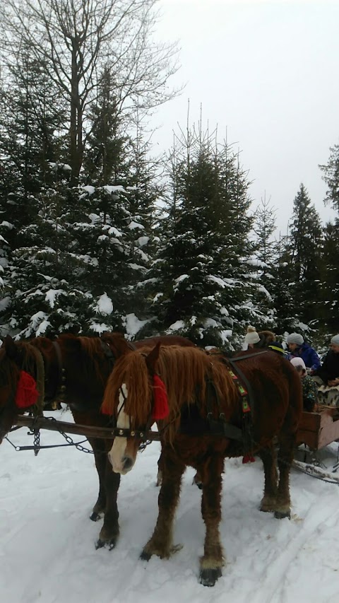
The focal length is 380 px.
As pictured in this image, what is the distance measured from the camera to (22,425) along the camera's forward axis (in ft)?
10.8

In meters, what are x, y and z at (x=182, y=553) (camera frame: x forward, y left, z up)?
(3.27, -0.11, -2.17)

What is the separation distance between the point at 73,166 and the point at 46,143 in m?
1.81

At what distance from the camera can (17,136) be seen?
41.7 feet

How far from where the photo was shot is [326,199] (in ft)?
65.1

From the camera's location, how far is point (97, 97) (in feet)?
43.4

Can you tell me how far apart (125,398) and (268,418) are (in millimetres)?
1629

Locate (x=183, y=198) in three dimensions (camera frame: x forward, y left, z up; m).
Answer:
(9.87, -0.38, 2.69)

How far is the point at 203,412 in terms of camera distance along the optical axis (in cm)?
295

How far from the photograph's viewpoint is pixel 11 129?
1255 cm

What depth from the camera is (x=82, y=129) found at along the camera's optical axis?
13.1 m

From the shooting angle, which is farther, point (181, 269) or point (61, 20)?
point (61, 20)

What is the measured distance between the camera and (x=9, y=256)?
33.3 ft

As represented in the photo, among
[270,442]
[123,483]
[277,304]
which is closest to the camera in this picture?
[270,442]

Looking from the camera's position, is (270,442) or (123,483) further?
(123,483)

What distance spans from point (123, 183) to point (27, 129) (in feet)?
15.6

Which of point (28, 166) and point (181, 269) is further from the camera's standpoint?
point (28, 166)

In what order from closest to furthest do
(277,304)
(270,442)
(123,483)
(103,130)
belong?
(270,442) → (123,483) → (103,130) → (277,304)

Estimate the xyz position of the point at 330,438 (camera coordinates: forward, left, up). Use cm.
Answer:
(462, -196, -167)

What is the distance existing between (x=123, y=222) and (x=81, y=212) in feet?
3.53

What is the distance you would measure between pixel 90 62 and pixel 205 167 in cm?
672

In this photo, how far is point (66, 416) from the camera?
825 centimetres

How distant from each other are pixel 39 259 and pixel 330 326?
12020 mm
